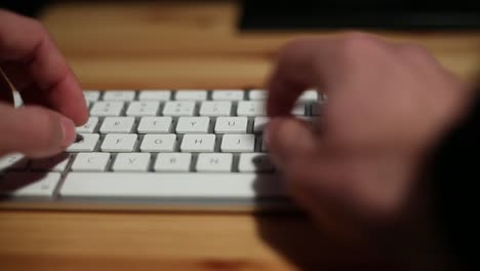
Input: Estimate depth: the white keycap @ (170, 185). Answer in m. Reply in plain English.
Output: The white keycap @ (170, 185) is at a depth of 0.333 meters.
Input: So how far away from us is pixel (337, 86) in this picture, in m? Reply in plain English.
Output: The range from the camera to pixel (337, 86) is 0.303 meters.
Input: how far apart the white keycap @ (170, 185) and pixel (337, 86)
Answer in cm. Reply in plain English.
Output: Taking depth into account, the white keycap @ (170, 185) and pixel (337, 86) are 8.4 centimeters apart.
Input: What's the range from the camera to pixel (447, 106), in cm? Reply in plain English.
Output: Pixel (447, 106) has a depth from the camera of 29.7 centimeters.
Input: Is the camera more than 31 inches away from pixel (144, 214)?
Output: no
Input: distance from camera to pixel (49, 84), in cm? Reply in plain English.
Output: The distance from the camera to pixel (49, 84) is 37.3 centimeters.
